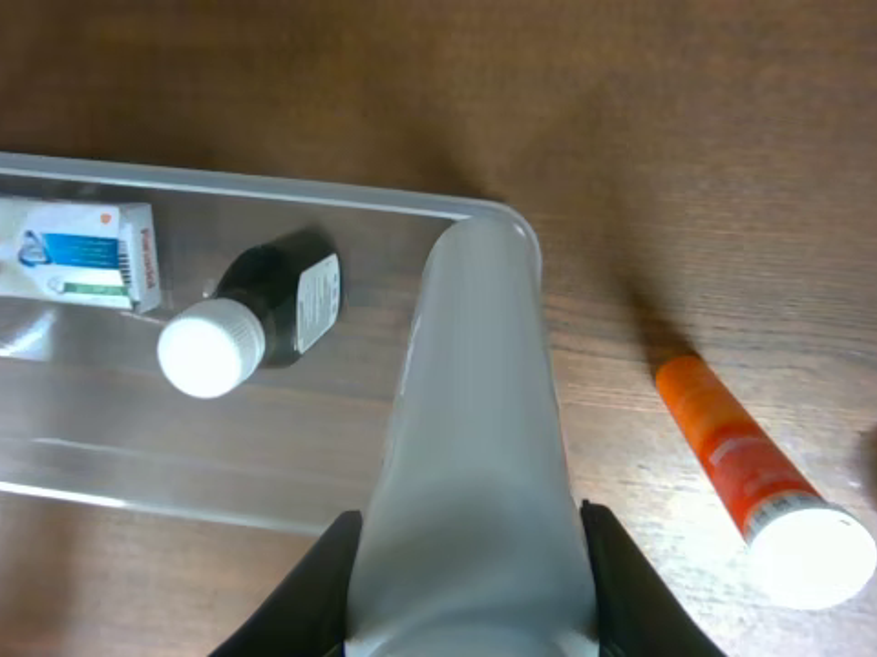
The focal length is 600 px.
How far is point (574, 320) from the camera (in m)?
0.299
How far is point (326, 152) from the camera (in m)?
0.284
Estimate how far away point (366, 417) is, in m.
0.327
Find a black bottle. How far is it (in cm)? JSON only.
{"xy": [251, 329], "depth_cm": 20.1}
